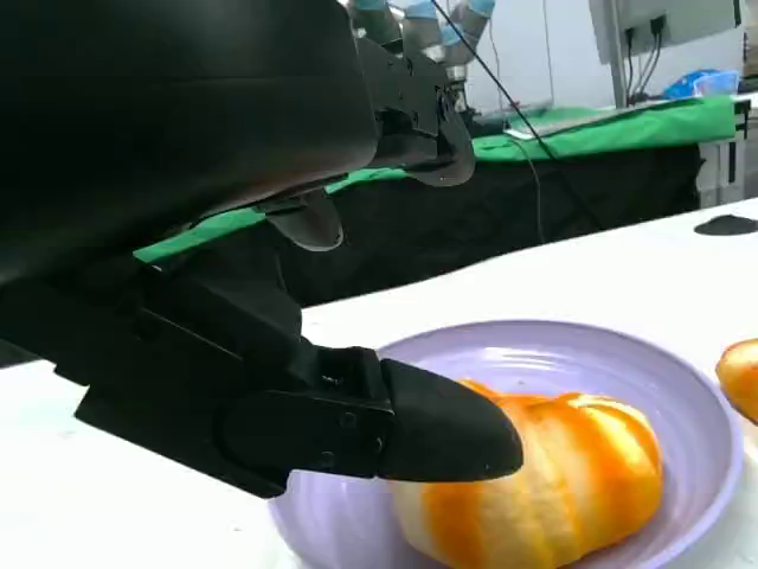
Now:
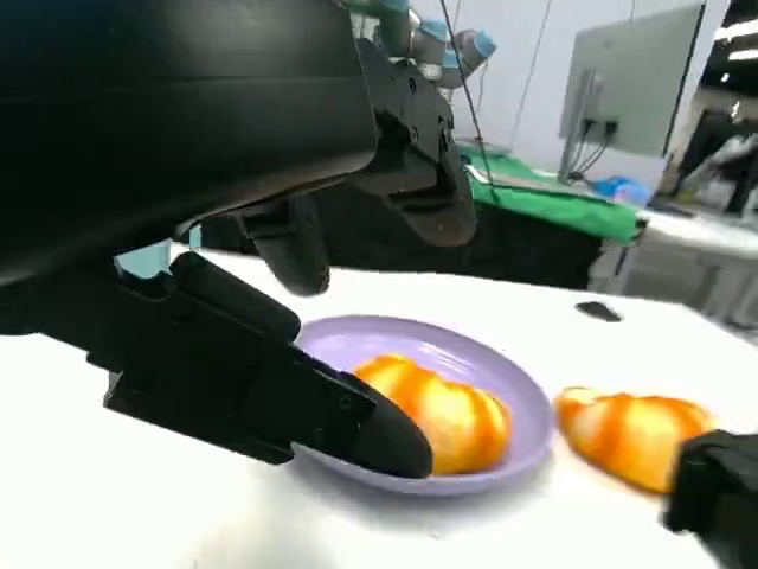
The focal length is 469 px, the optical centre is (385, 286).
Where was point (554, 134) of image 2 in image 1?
[597, 66]
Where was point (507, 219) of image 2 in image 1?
[571, 167]
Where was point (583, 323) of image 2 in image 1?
[712, 246]
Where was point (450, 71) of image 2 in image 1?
[454, 47]
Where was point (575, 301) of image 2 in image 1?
[692, 224]
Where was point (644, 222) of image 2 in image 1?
[746, 103]
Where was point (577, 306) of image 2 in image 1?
[697, 228]
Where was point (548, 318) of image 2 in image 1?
[663, 257]
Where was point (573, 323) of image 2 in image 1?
[699, 249]
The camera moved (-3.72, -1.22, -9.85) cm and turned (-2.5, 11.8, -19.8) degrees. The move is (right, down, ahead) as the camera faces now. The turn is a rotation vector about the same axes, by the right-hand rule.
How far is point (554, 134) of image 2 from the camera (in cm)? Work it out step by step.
Same point in image 1: (597, 66)
Lens distortion: small
Without the rotation = (597, 66) rotated by (2.5, -11.8, 19.8) degrees = (553, 124)
Parallax in y = 124 - 134 = -10 px
Pixels from centre = 124 - 286 = -162 px
Depth = (focal length × move down - pixels from centre × move ahead) / parallax = (469 × (-1.22) - (-162) × (-9.85)) / (-10) = (-572.18 - 1595.7) / (-10) = -2167.88 / (-10) = 216.8 cm
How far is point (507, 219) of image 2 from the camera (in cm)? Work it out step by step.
Same point in image 1: (571, 167)
Lens distortion: small
Without the rotation = (571, 167) rotated by (2.5, -11.8, 19.8) degrees = (499, 204)
Parallax in y = 204 - 219 = -15 px
Pixels from centre = 204 - 286 = -82 px
Depth = (focal length × move down - pixels from centre × move ahead) / parallax = (469 × (-1.22) - (-82) × (-9.85)) / (-15) = (-572.18 - 807.7) / (-15) = -1379.88 / (-15) = 92.0 cm
